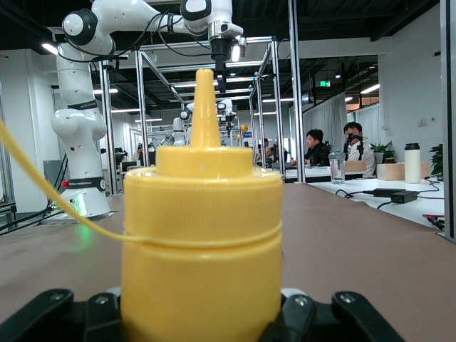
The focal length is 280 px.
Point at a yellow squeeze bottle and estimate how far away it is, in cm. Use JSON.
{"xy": [203, 283], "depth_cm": 8.0}
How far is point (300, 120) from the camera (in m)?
1.670
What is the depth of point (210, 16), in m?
0.971
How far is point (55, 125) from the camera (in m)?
0.931
